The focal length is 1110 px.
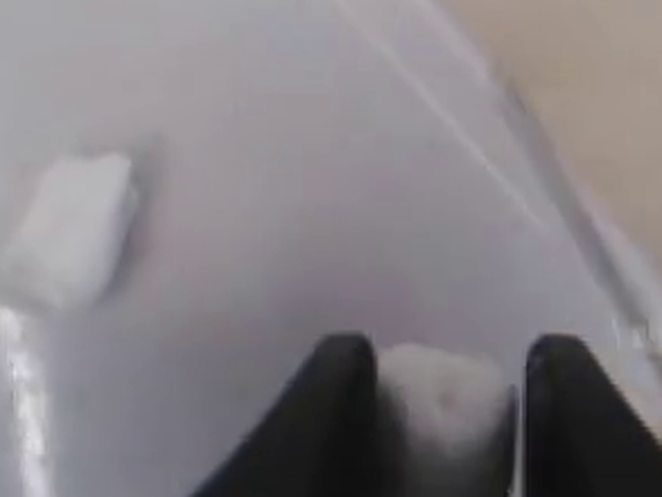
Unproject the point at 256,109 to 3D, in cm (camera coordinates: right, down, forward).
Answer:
(-1.6, -3.1, 24.6)

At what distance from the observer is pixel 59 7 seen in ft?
0.719

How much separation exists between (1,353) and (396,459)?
111 mm

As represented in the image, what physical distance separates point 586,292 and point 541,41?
0.243ft

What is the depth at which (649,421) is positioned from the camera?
9.6 cm

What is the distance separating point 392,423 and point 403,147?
0.538 feet

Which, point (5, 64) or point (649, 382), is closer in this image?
point (5, 64)

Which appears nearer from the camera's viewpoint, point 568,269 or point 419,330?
point 419,330

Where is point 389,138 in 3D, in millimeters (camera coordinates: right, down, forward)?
(14, -27, 270)

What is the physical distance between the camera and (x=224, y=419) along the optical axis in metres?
0.234

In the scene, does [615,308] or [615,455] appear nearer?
[615,455]

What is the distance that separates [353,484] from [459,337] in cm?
16.6

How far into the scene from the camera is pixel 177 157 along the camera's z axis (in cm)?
23.2

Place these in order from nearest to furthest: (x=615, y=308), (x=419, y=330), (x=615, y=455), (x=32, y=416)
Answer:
1. (x=615, y=455)
2. (x=32, y=416)
3. (x=419, y=330)
4. (x=615, y=308)

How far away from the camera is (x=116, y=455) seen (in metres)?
0.219

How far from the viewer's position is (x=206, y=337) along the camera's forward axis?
0.233m

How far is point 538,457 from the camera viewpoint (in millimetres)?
115

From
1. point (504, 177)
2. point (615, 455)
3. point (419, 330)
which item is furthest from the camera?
point (504, 177)

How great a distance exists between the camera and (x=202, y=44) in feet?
0.782

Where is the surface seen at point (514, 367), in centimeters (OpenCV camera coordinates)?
(4.7, 3.1, 28.9)

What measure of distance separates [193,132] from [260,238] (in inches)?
1.07

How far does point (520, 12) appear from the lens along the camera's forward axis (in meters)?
0.314

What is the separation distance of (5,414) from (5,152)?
4.6cm
